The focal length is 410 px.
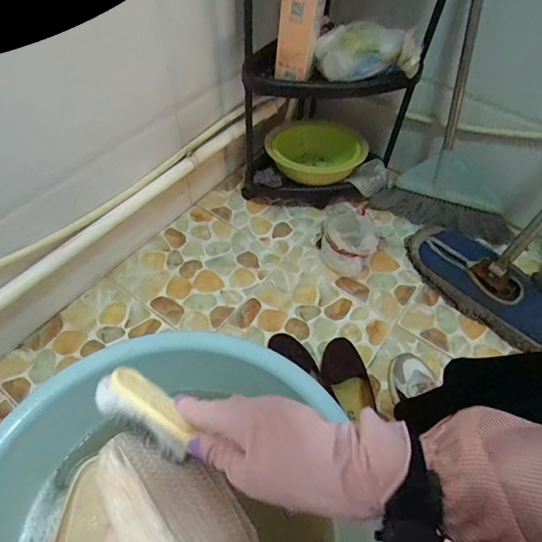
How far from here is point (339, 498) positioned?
0.281 m

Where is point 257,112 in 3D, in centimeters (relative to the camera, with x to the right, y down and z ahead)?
(-3.4, -40.2, 103.3)

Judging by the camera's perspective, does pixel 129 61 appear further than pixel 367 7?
No

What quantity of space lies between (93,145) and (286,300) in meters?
0.516

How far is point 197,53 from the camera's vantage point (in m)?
0.806

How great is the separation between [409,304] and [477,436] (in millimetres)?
659

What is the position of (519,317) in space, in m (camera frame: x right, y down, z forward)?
(0.509, 0.095, 0.838)

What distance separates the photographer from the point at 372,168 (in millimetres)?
1010

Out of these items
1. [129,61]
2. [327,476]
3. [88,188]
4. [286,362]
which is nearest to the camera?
[327,476]

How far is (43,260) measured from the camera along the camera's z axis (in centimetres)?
83.8

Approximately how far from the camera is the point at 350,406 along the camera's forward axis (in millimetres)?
771

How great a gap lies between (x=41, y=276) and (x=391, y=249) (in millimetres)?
784

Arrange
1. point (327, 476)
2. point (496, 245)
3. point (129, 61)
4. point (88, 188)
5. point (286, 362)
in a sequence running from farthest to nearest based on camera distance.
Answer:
point (496, 245) > point (88, 188) > point (129, 61) > point (286, 362) > point (327, 476)

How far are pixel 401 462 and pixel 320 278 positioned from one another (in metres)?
0.685

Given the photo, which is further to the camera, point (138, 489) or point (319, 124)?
point (319, 124)

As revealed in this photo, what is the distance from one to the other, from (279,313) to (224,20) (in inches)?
23.81

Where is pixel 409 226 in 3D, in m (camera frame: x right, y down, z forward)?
(0.345, -0.111, 1.020)

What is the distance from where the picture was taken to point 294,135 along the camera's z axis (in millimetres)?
1065

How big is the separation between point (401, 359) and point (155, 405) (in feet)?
1.924

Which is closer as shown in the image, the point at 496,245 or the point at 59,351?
the point at 59,351

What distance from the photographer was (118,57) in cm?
76.1

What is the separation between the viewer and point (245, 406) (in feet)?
1.101

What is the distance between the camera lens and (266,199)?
1.077 metres
